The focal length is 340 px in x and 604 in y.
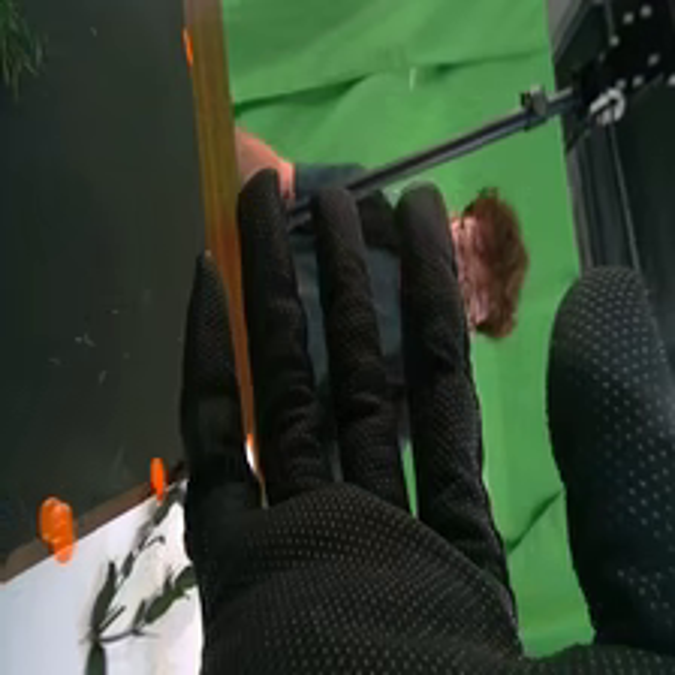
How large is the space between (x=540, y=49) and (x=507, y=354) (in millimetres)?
724

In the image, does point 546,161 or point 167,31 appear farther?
point 546,161

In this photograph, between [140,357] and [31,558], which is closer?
[31,558]

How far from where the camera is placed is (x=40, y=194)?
0.627 ft

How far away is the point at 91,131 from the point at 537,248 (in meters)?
1.50

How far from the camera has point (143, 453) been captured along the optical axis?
0.25 metres

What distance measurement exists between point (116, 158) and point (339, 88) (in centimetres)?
130.5

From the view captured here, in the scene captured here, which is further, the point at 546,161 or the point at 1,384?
the point at 546,161

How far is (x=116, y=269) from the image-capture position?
0.793ft

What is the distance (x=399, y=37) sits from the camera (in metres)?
1.43

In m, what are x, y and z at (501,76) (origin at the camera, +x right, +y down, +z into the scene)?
(0.669, -0.605, 1.406)

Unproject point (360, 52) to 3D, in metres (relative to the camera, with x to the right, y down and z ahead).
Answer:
(0.082, -0.674, 1.439)

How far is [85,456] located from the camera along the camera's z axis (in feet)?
0.66

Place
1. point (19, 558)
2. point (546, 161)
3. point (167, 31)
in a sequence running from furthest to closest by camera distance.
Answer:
1. point (546, 161)
2. point (167, 31)
3. point (19, 558)

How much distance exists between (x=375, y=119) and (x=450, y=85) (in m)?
0.33

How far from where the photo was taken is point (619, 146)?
8.525 ft

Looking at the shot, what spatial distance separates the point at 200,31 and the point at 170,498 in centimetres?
34.8

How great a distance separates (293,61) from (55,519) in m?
1.47

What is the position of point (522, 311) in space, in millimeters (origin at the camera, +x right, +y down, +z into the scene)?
(732, -53, 1364)

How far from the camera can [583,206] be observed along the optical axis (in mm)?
2692

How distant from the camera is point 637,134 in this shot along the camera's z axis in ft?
8.01

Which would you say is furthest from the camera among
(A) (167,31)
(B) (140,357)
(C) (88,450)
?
(A) (167,31)

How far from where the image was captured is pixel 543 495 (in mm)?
1308
